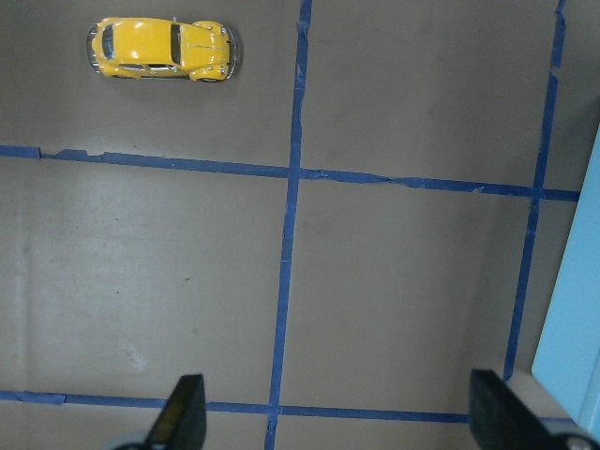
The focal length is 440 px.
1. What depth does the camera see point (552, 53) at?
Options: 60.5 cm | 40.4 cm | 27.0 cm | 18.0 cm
40.4 cm
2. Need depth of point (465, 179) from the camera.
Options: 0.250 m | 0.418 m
0.418 m
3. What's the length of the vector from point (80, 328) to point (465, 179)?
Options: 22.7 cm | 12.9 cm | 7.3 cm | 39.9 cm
39.9 cm
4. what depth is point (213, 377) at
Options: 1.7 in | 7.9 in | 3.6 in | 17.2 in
17.2 in
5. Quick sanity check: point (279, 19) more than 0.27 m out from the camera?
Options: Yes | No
Yes
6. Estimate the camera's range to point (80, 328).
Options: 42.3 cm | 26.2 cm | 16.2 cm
42.3 cm
